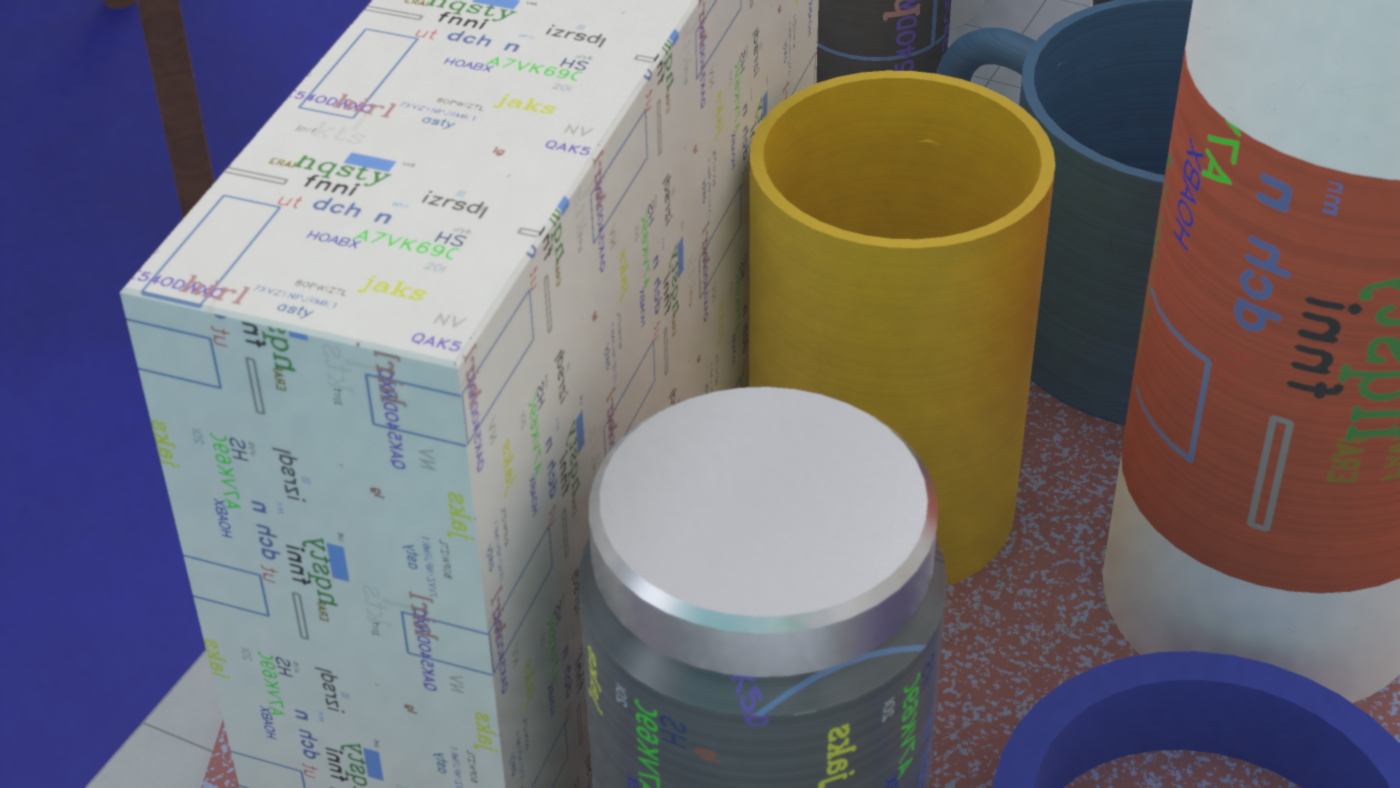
Q: Which is farther out, the jar near (x=762, y=599) or the mug near (x=907, y=300)?
A: The mug
Q: From the camera, how far is the spot at (x=1042, y=323) in centimetres?
A: Approximately 57.4 cm
Q: Please estimate how far the mug near (x=907, y=300) lies from the jar near (x=762, y=599). In centimetres, please.
A: Approximately 11.9 cm
